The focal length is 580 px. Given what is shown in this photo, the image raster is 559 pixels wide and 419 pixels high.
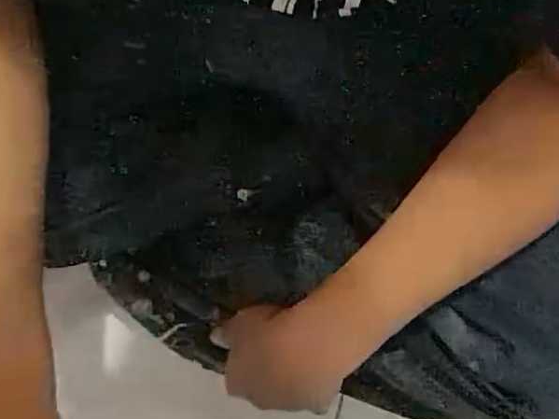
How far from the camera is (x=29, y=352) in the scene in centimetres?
35.5

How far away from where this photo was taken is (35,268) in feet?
1.23

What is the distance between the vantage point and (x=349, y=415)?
0.59 m

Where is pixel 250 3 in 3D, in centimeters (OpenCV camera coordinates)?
(-1.7, -15.2, 42.7)

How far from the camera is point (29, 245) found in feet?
1.24

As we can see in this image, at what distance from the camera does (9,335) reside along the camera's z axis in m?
0.35

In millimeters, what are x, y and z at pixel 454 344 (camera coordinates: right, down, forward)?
(120, 90, 379)

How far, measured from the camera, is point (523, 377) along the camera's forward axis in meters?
0.36

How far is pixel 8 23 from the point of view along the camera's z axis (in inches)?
15.10

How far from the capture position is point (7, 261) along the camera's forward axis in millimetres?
368

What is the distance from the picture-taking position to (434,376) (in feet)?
1.33
